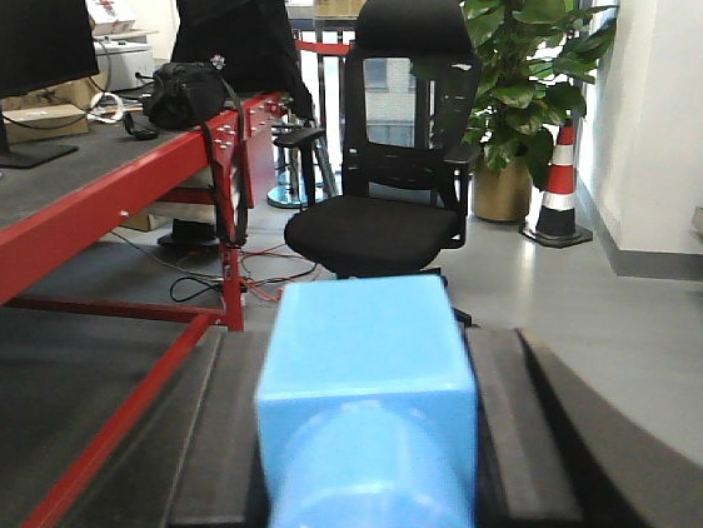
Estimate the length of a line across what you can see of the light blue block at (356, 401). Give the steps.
True size ≈ 2.9 cm
Endpoints: (257, 401), (477, 401)
Size in pixels = 477 - 257 = 220 px
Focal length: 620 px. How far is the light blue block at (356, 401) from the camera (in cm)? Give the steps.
Distance from the camera = focal length · true size / size in pixels = 620 · 2.9 / 220 = 8.2 cm
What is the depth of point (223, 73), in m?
2.04
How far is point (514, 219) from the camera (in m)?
2.75
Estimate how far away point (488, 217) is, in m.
2.77
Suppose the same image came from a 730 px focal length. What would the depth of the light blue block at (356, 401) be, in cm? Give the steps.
Distance from the camera = focal length · true size / size in pixels = 730 · 2.9 / 220 = 9.6 cm
